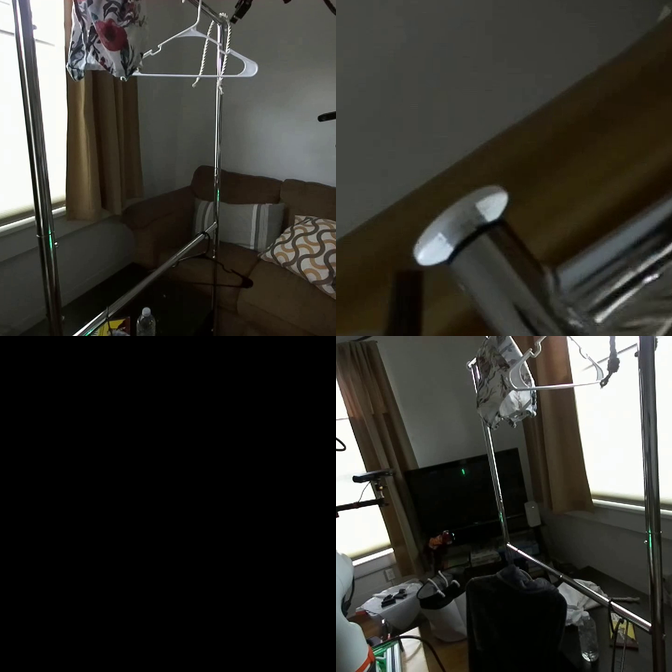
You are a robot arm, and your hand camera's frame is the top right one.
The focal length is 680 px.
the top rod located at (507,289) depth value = 0.2 metres.
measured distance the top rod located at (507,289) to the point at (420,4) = 1.2 metres.
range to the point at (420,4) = 1.4 metres.
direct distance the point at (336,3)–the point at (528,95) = 0.4 metres.
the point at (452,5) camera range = 1.4 metres.
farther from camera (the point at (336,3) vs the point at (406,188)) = The point at (336,3).
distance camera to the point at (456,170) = 1.0 metres.
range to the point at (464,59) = 1.3 metres.
